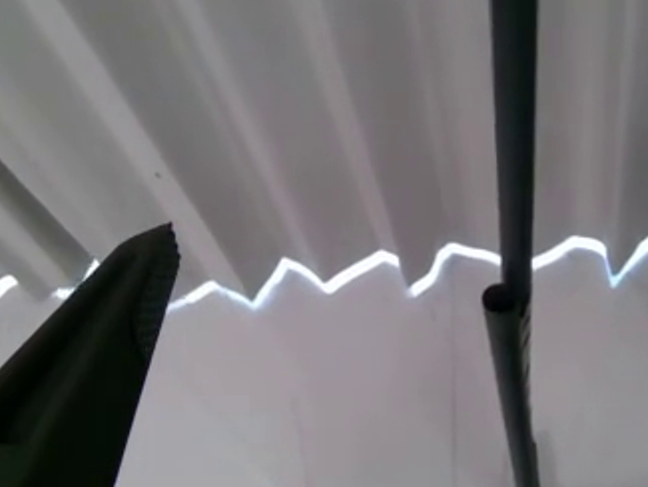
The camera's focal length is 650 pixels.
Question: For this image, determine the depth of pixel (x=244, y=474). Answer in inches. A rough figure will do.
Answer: 46

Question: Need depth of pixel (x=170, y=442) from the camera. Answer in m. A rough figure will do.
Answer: 1.25

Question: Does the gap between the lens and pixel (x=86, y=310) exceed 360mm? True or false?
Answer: False

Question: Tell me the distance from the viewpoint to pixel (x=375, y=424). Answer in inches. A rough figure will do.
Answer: 46

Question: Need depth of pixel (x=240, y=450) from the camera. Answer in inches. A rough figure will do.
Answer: 47

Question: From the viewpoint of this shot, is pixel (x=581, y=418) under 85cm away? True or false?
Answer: False

